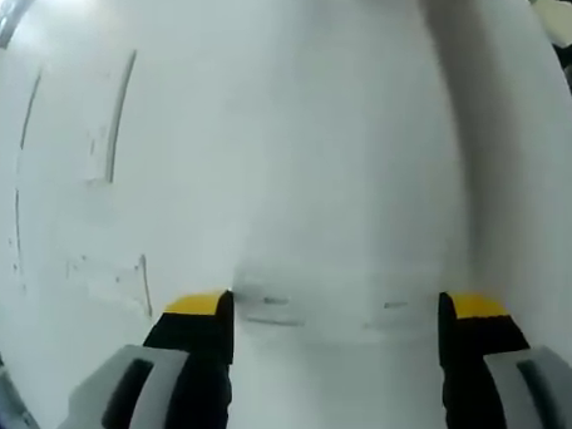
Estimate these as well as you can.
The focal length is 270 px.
Compute the depth of the white table located at (297, 117) in camera coordinates.
Answer:
approx. 13.8 cm
How far does the camera sit from the spot at pixel (472, 270)?
Answer:
approx. 11.7 cm
From this vantage point, how far off is the spot at pixel (272, 384)?
Answer:
approx. 14.4 cm
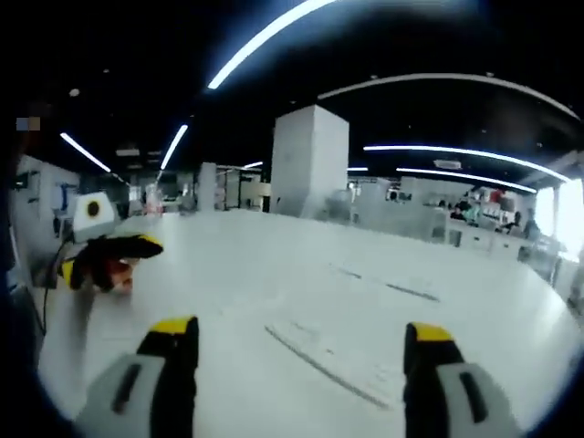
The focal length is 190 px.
Compute the depth of the long white ribbed strip located at (319, 354) in camera coordinates.
Answer:
approx. 16.6 cm
How far does the camera sit from the table located at (228, 265)?
Answer:
approx. 39.3 cm
From this vantage point, how far off is the white pillar located at (310, 164)?
Answer:
approx. 275.4 cm
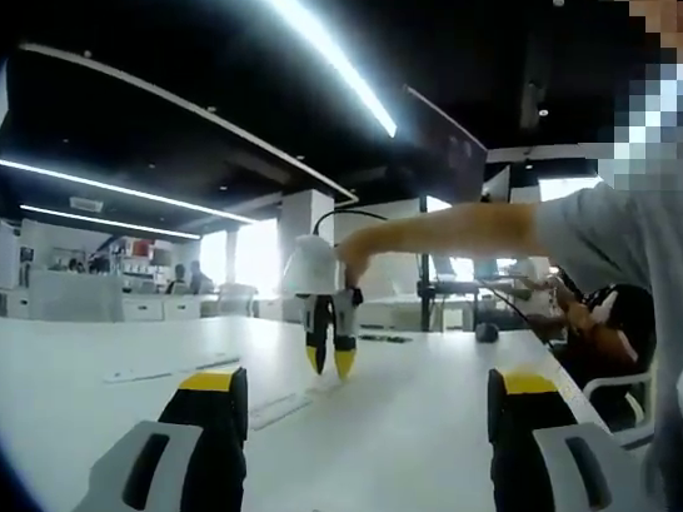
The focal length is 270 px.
Compute the depth of the strip located at (160, 372) in camera coordinates.
Answer:
approx. 33.9 cm
How far does the camera sit from the rail located at (275, 408)?
Answer:
approx. 27.7 cm
From this vantage point, how far off is the spot at pixel (233, 200)?
Answer:
approx. 504.9 cm
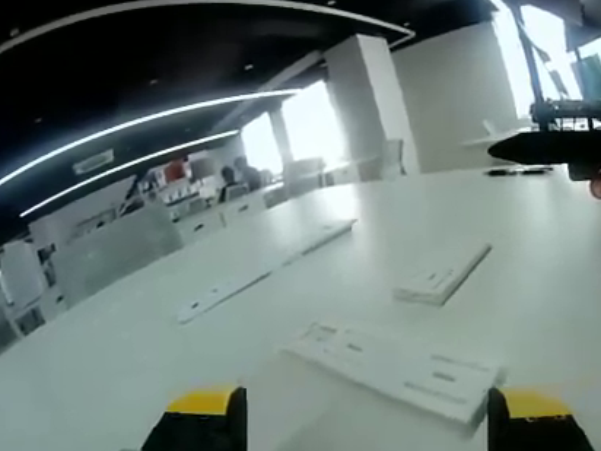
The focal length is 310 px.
Compute the depth of the socket holder located at (397, 371) in camera coordinates.
Answer:
approx. 15.5 cm
How far does the camera sit from the spot at pixel (495, 353)?
Answer:
approx. 13.4 cm
From this vantage point, how far off is the spot at pixel (279, 38)?
Answer:
approx. 380.4 cm
